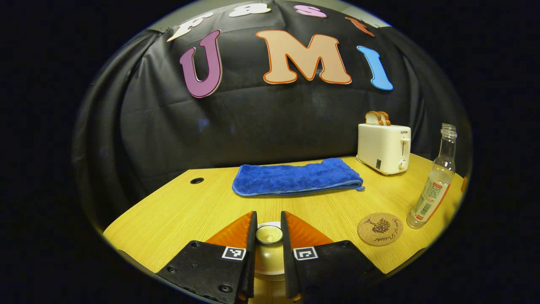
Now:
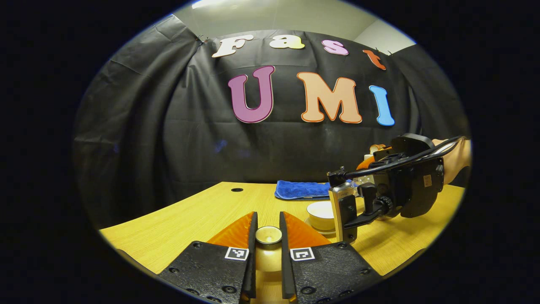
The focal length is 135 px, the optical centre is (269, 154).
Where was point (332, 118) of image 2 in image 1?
[309, 77]
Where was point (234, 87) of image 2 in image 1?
[184, 63]
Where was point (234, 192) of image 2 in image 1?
[192, 185]
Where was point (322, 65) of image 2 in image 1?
[292, 24]
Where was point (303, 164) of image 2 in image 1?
[275, 139]
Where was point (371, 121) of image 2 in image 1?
[364, 83]
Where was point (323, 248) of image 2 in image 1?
on the gripper
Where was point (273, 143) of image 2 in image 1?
[233, 117]
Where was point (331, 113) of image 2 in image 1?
[307, 71]
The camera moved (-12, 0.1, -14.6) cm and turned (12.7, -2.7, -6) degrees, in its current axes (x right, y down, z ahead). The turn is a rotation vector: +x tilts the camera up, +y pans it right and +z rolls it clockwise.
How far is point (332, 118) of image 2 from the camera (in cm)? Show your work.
In image 1: (309, 77)
Lens distortion: too large to triangulate
Estimated depth ~ 59.3 cm
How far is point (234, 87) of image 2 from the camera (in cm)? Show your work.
In image 1: (184, 63)
Lens distortion: too large to triangulate
Estimated depth ~ 63.4 cm
